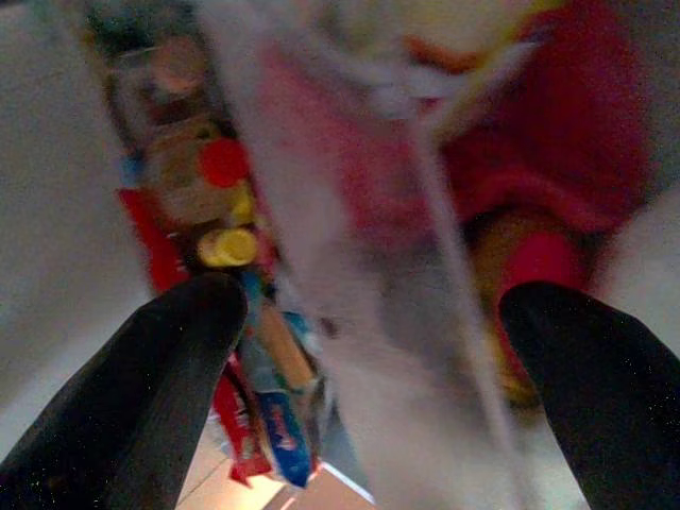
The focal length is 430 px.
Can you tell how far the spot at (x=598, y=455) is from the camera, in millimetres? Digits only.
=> 70
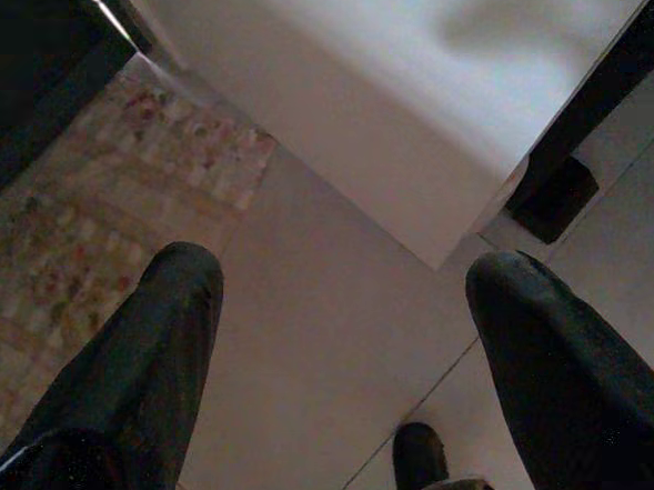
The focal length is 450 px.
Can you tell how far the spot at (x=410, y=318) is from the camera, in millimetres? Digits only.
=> 649
